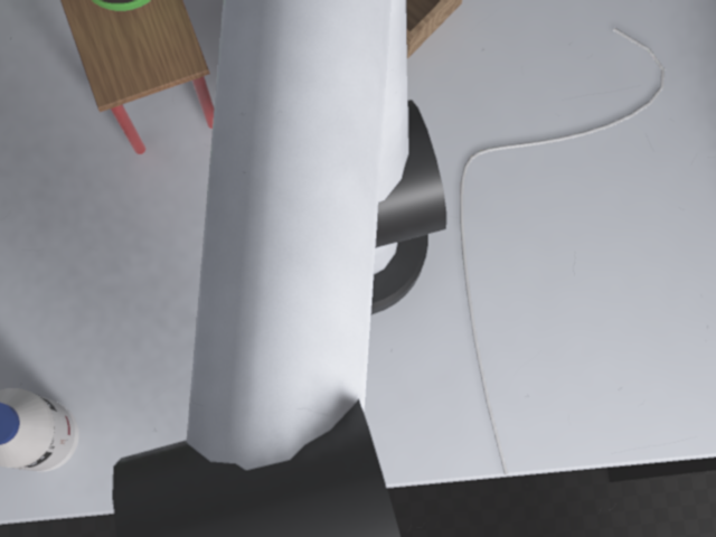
Query: Quick one: pixel (215, 453) or the bottle located at (24, 431), which is farther out from the camera?
Result: the bottle located at (24, 431)
Query: From the bottle located at (24, 431), how far is pixel (386, 442)?
Result: 11.5 inches
Query: From the camera's point of view, which is nearer: pixel (295, 56) or pixel (386, 442)?
Result: pixel (295, 56)
Query: What distance is pixel (0, 425) from the camera at?
Result: 30.9 inches
